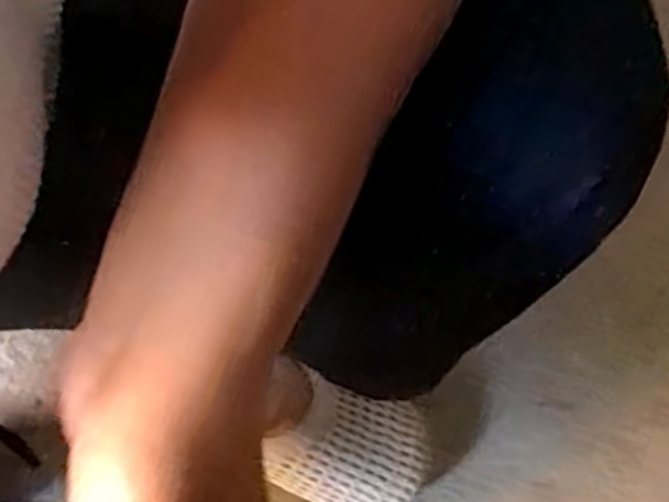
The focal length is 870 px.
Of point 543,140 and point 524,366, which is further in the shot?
point 524,366

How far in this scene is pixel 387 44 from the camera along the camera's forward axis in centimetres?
23.3

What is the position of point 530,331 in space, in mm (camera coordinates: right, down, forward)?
(158, 65, 693)

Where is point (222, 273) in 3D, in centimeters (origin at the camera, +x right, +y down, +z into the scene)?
(-2.8, 0.6, 21.8)

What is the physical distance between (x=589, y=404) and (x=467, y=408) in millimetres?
96

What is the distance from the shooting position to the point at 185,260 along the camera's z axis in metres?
0.22

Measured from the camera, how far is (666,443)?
0.65 metres

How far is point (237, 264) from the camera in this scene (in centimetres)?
22.0

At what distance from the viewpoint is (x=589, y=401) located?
666 mm

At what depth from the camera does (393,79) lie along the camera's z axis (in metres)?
0.23

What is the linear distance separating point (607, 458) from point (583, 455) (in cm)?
1.9

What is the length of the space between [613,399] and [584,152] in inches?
15.17

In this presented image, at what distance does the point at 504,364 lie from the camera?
67.4 centimetres

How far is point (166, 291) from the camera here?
216mm

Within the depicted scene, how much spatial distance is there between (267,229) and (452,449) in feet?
1.50

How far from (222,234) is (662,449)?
0.53m

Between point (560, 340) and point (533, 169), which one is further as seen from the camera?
point (560, 340)

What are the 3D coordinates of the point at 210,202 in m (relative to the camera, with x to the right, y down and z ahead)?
(-0.032, -0.012, 0.227)

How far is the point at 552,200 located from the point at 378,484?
299 millimetres

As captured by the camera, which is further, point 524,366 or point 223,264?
point 524,366

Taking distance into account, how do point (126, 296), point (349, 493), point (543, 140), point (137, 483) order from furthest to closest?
point (349, 493) → point (543, 140) → point (126, 296) → point (137, 483)

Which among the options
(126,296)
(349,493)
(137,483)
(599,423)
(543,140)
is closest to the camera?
(137,483)

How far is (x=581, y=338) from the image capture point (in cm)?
69.2
